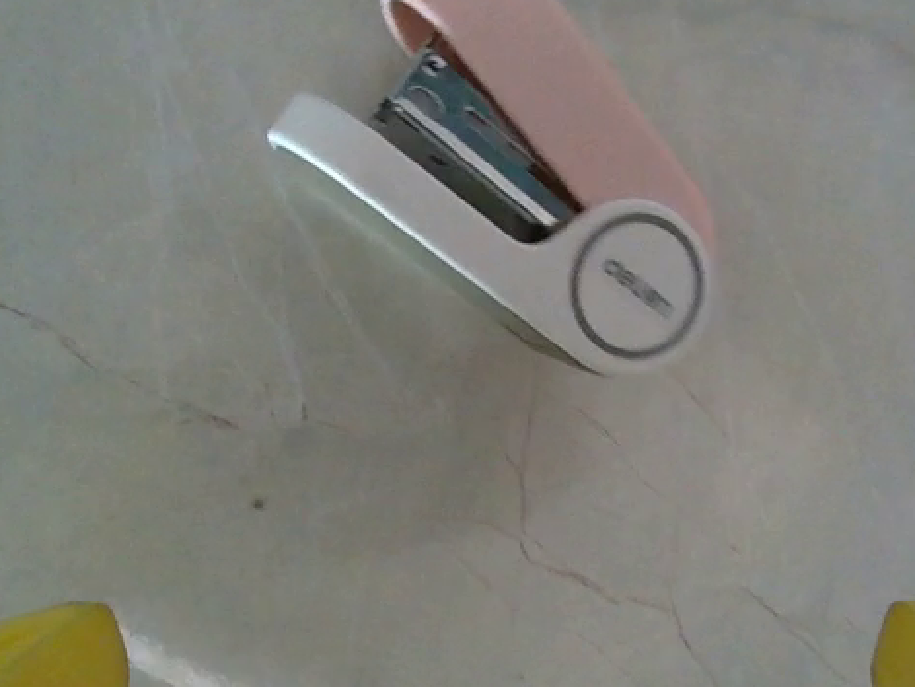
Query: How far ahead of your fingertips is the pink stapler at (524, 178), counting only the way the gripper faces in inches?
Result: ~1.5 inches
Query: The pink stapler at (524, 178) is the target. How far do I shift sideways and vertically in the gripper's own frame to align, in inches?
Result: 0.1 inches right and 1.9 inches up
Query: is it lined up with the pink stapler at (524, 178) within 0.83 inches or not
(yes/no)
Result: No
